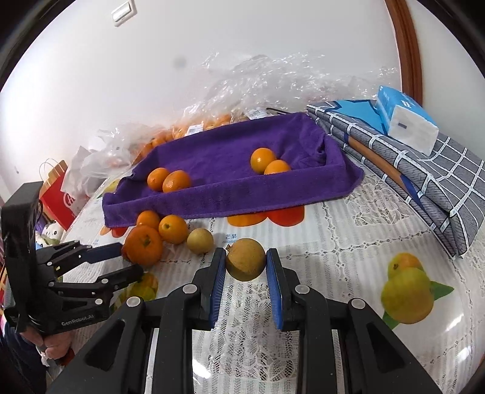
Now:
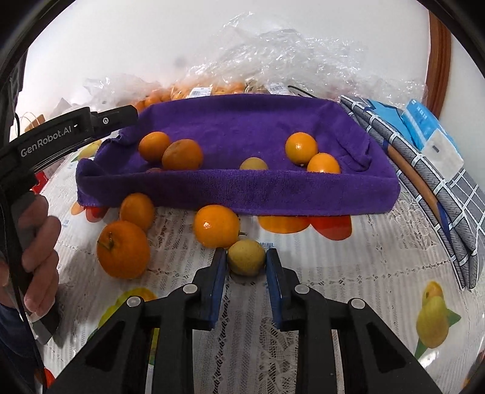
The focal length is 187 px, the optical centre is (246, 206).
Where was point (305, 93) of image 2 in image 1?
[279, 111]
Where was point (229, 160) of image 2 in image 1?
[210, 181]
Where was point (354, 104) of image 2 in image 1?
[316, 109]
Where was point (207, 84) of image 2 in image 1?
[199, 121]
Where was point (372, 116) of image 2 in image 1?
[331, 115]
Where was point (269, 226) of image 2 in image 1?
[234, 222]
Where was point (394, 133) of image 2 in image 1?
[350, 125]
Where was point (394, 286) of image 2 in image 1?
[347, 259]
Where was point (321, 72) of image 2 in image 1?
[294, 87]
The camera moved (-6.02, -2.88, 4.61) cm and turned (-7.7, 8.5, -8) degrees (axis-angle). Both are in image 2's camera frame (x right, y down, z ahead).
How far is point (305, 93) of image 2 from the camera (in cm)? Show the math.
Match in image 1: (279, 111)
Lens distortion: too large to triangulate
Estimated depth ≈ 29.0 cm
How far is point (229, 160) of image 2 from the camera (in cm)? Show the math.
Match in image 1: (210, 181)
Lens distortion: small
Corrected for the turn = (210, 181) rotated by (7.7, -8.5, 8) degrees = (185, 146)
Disparity in x = 185 - 229 = -44 px
Pixels from centre = 185 - 246 = -61 px
Depth = (focal length × move right - pixels from centre × move ahead) / disparity = (187 × (-6.02) - (-61) × 4.61) / (-44) = (-1125.74 - (-281.21)) / (-44) = -844.53 / (-44) = 19.2 cm
